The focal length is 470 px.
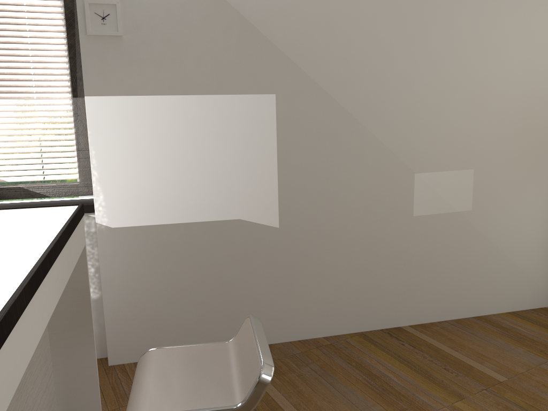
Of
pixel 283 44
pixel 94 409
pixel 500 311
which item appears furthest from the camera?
pixel 500 311

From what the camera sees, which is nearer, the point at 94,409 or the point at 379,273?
the point at 94,409

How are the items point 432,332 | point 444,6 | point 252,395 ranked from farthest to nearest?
1. point 432,332
2. point 444,6
3. point 252,395

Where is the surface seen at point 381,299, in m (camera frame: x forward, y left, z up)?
(3.37, -0.76, -0.67)

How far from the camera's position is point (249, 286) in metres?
3.10

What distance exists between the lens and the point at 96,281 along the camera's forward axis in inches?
116

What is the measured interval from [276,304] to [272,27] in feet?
5.75

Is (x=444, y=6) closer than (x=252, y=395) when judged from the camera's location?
No

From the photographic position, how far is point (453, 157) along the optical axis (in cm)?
329

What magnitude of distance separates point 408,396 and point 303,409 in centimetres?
59

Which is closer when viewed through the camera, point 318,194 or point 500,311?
point 318,194

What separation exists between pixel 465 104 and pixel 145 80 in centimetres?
210

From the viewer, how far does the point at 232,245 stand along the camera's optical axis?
3.01m

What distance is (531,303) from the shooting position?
372cm

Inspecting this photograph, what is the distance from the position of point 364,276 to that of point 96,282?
5.79ft

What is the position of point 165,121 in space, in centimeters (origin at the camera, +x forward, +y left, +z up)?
(277, 64, 49)

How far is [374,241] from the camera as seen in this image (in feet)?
10.7

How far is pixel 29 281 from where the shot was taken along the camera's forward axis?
124cm

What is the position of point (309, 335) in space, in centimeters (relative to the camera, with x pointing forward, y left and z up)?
(328, -24, -90)

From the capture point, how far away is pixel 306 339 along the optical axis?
3274mm

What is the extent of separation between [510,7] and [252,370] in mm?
3023

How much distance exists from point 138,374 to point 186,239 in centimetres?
143

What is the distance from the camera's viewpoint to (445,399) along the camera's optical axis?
102 inches
